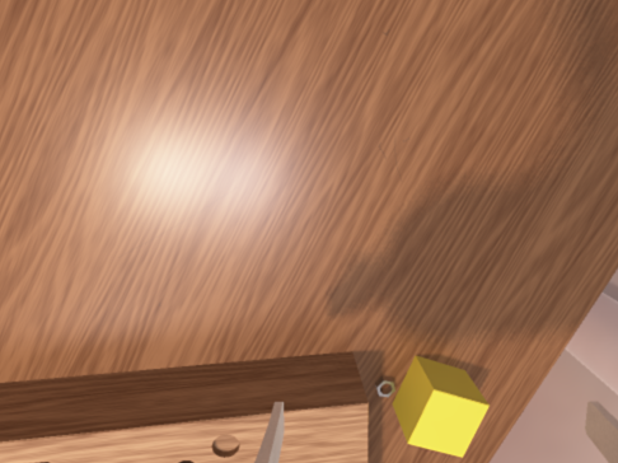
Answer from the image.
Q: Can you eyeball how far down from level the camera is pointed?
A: approximately 73 deg
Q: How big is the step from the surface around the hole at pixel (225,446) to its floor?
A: approximately 0.004 m
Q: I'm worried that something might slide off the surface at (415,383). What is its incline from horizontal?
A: approximately 90 deg
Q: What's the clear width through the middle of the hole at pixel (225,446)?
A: approximately 0.012 m
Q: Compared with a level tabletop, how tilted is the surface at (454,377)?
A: approximately 90 deg
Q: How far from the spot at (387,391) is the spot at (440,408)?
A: approximately 0.037 m
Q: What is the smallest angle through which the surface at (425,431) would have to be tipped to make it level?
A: approximately 0 deg
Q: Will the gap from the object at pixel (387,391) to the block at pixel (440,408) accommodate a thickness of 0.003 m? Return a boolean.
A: true
